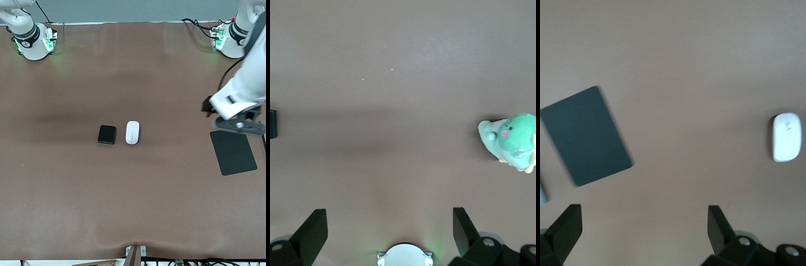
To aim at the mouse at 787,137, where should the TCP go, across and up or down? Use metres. right 0.299 and up 0.029
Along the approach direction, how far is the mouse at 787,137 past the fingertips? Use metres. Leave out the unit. 0.317
